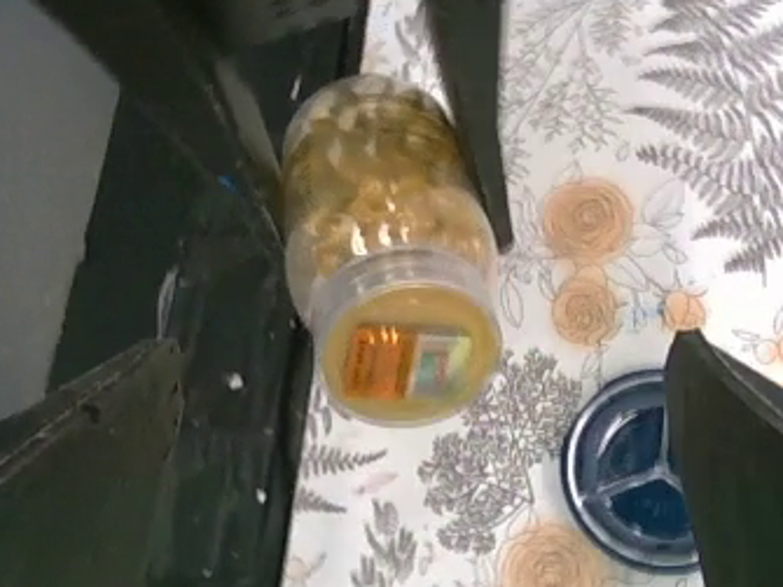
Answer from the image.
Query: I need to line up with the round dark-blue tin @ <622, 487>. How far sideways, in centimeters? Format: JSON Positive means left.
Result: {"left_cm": -7.2}
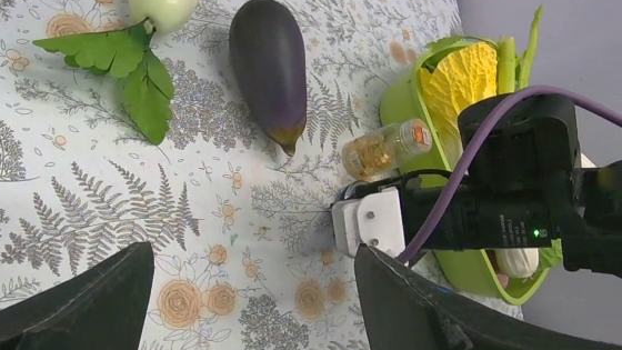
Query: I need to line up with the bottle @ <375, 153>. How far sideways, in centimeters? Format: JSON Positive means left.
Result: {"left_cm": -13.5}
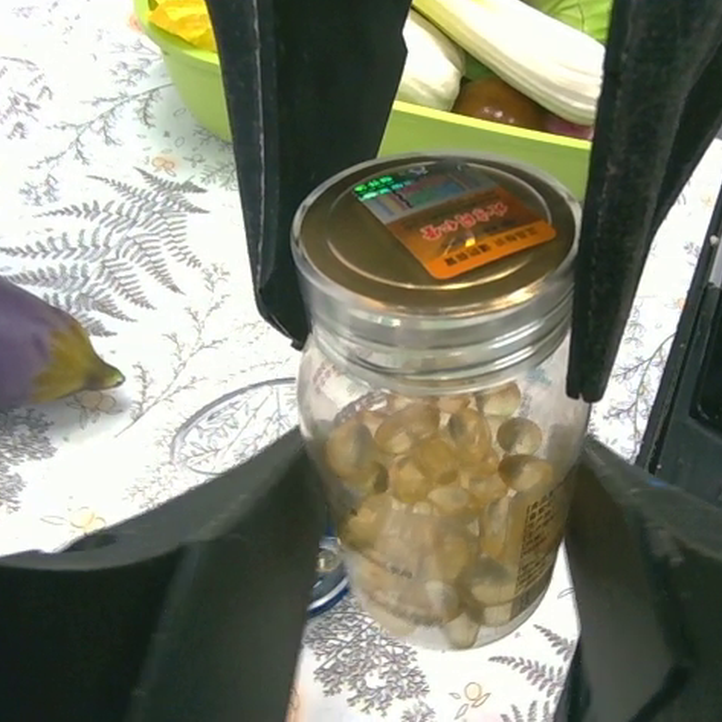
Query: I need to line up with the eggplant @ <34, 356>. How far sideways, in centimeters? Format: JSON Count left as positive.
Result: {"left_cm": 17.8}
